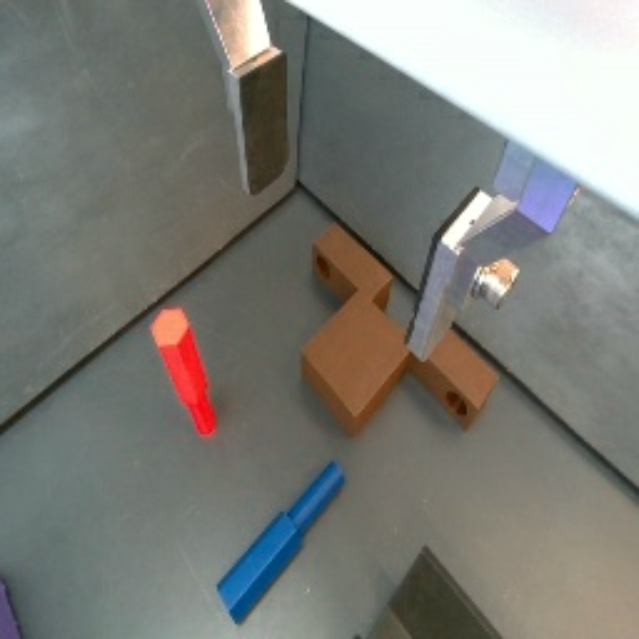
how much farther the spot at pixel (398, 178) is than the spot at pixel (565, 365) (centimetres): 7.3
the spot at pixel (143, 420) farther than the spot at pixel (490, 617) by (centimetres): 6.2
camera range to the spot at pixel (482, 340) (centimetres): 34.1
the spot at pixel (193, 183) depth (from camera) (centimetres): 37.5
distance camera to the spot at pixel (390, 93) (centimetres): 38.4
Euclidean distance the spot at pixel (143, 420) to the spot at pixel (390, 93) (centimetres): 32.1
